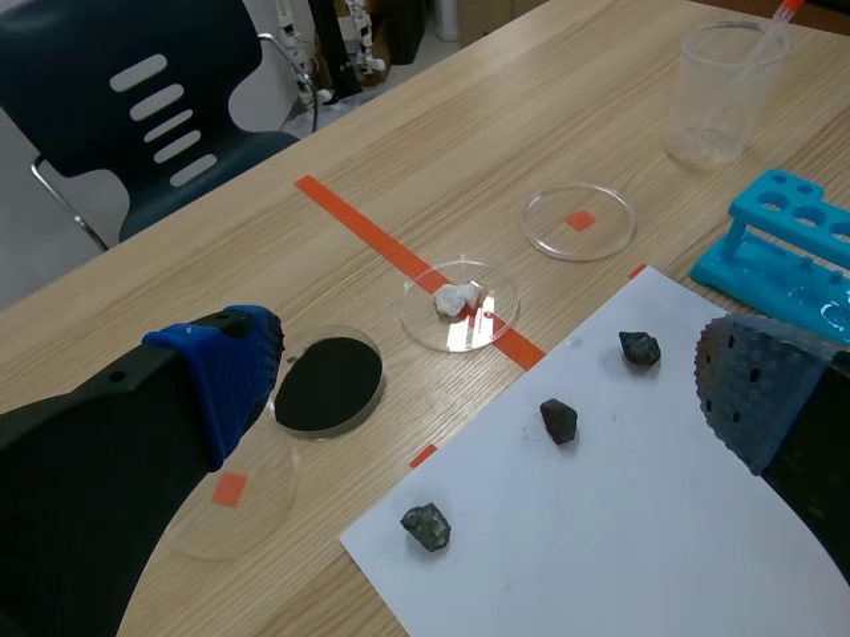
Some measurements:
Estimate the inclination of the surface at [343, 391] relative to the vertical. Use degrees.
88 degrees
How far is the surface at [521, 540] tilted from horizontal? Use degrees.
1 degree
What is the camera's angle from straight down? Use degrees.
39 degrees
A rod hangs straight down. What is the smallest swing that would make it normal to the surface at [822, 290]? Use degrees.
6 degrees
